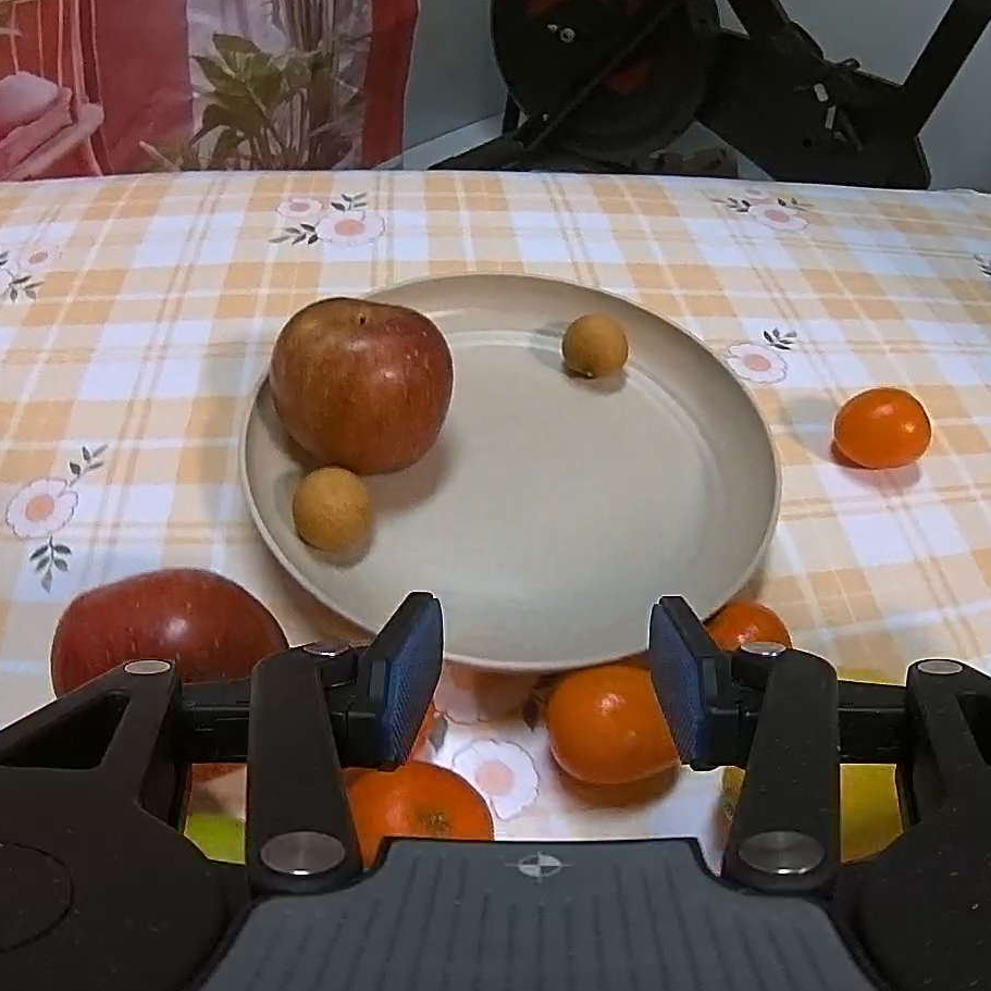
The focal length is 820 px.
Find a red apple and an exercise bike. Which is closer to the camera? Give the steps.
Red apple: pixel (361, 379), depth ≈ 25.9 cm
Exercise bike: pixel (615, 50), depth ≈ 129.7 cm
Compare the depths: 25.9 < 129.7
Closer: red apple
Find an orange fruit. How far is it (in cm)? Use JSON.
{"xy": [609, 732], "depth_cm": 21.0}
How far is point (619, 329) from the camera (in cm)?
34.6
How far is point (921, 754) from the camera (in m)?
0.079
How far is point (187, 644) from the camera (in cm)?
18.4
